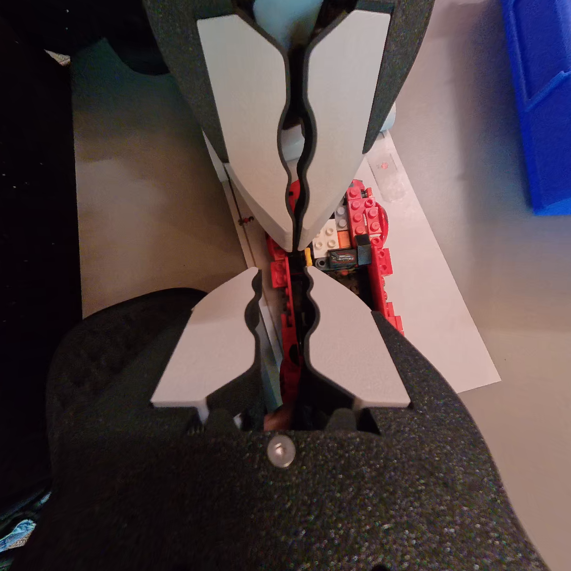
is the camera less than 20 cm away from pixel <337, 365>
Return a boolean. True
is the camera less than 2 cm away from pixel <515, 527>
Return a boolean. False
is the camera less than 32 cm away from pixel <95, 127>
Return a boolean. True
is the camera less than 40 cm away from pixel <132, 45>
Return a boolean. True
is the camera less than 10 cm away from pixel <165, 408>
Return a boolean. True
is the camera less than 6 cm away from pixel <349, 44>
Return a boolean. False
